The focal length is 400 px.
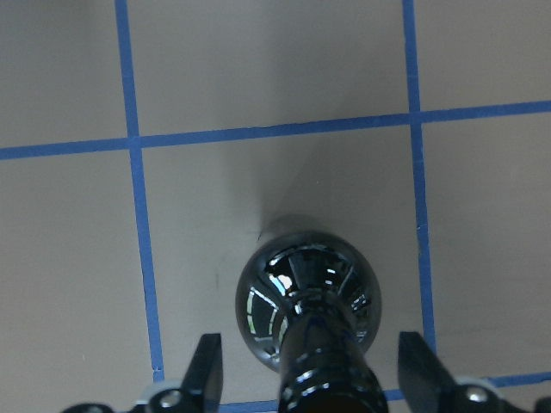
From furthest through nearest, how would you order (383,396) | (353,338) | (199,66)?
1. (199,66)
2. (353,338)
3. (383,396)

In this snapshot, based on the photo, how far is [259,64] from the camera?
33.7 centimetres

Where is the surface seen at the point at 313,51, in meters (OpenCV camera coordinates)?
(0.029, -0.131, 0.337)

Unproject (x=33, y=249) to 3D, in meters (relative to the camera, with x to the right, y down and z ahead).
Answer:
(-0.213, 0.038, 0.343)

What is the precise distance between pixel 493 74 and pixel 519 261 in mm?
165

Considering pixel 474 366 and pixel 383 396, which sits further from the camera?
pixel 474 366

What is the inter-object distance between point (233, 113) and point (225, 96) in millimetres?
15

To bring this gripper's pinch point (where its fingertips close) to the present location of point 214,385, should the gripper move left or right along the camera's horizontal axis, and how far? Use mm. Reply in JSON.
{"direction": "left", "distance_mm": 34}

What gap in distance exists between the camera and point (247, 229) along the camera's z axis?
0.34m

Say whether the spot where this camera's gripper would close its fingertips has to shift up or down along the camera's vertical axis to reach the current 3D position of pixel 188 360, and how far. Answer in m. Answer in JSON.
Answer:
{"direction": "down", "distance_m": 0.078}

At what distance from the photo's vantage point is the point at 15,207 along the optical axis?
13.41 inches

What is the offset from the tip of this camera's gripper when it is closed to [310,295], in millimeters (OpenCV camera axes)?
(1, -21, 4)

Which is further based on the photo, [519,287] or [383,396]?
[519,287]

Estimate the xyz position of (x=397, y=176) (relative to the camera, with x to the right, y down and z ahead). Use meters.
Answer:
(0.102, -0.025, 0.344)

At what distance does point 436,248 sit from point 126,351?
28.5 centimetres

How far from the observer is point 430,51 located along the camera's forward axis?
1.108ft

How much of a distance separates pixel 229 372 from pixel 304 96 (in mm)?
249

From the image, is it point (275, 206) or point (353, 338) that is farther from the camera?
point (275, 206)

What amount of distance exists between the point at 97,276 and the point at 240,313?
0.20 m

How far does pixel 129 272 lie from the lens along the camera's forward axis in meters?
0.34

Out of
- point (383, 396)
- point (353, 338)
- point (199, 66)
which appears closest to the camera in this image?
point (383, 396)

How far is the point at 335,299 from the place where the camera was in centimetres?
16.1

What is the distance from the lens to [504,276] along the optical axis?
0.35 meters

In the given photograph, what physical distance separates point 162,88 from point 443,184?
0.26 meters

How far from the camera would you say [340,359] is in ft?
0.35

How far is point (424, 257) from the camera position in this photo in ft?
1.14

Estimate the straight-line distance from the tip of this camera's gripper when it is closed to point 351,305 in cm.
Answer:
3.1
